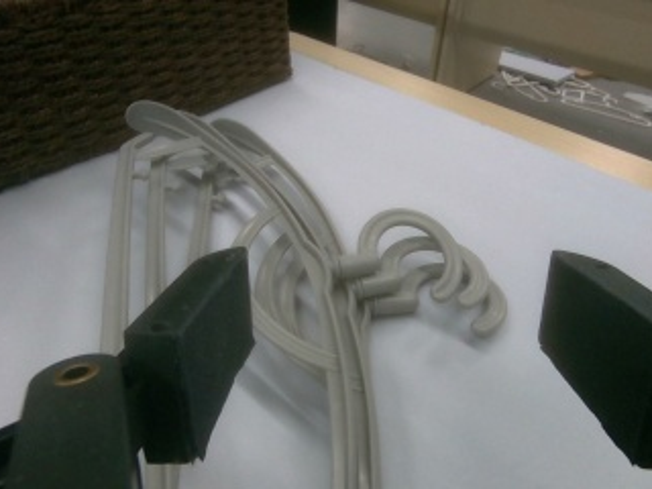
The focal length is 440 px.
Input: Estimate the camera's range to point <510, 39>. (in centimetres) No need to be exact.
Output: 149 centimeters
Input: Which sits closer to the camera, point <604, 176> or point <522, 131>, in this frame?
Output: point <604, 176>
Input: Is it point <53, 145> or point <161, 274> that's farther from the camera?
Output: point <53, 145>
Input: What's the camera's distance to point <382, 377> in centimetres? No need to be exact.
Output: 23 centimeters
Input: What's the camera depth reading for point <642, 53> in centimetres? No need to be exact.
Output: 125 centimeters
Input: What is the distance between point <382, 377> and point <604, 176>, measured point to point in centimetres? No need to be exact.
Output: 28 centimeters
